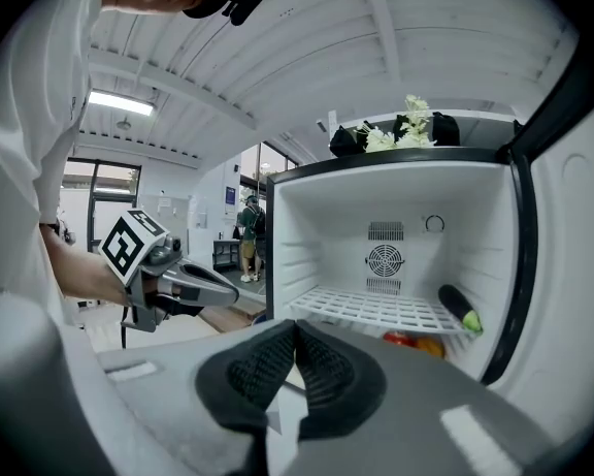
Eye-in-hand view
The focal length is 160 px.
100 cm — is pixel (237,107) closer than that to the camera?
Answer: no
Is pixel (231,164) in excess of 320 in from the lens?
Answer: no
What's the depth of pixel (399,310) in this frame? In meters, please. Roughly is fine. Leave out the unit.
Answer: 0.26
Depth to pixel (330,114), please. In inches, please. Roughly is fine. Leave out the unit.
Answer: 36
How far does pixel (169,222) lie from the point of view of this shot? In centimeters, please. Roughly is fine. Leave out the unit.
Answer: 229
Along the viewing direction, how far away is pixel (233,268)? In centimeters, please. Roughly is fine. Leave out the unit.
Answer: 362
